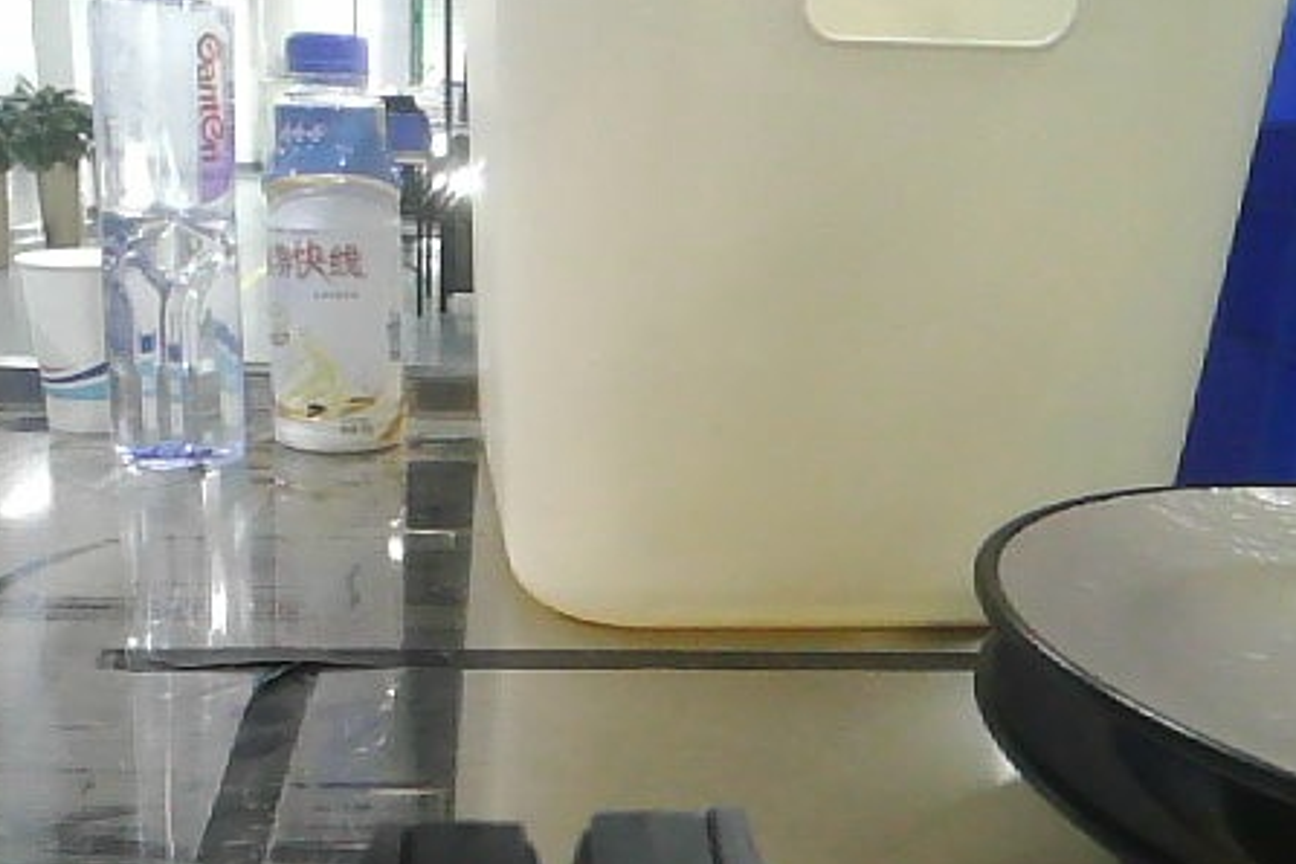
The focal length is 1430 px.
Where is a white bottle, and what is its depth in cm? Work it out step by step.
Location: (337, 250)
Edge pixels: (331, 94), (336, 454)
Span in pixels = √((336 - 331)² + (454 - 94)²) = 360 px
Actual span ≈ 16.0 cm
Distance from the camera = focal length × actual span / span in pixels = 1430 × 16.0 / 360 = 63.6 cm
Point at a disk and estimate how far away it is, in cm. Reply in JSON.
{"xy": [1280, 627], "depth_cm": 31.6}
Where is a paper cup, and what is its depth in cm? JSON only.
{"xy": [62, 337], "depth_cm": 68.4}
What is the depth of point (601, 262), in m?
0.419
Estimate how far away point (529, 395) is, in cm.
44.8
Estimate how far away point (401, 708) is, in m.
0.400
